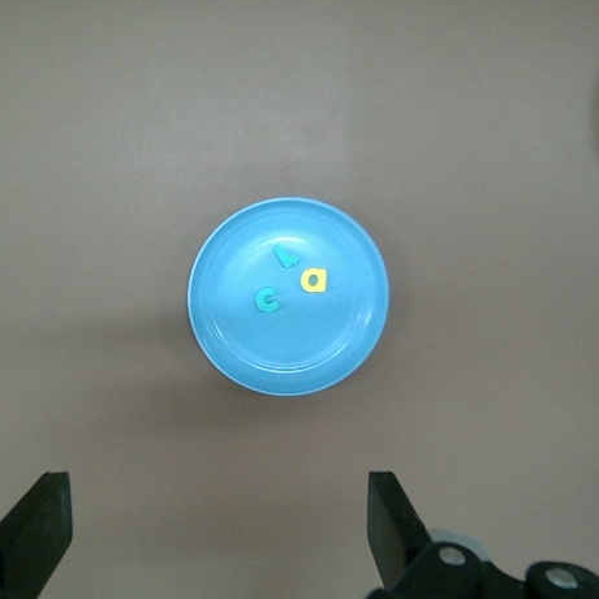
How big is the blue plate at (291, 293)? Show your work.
Real size ≈ 19.9 cm
Edges: (188, 296), (388, 296)
Apparent size = 388 − 188 = 200 px
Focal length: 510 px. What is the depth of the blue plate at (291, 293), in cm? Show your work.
Distance from the camera = focal length × real size ÷ apparent size = 510 × 19.9 ÷ 200 = 50.7 cm
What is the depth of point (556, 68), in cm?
50.2
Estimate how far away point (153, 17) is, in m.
0.478
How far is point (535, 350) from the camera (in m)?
0.543
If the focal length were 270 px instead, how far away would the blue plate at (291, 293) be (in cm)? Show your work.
Distance from the camera = focal length × real size ÷ apparent size = 270 × 19.9 ÷ 200 = 26.9 cm
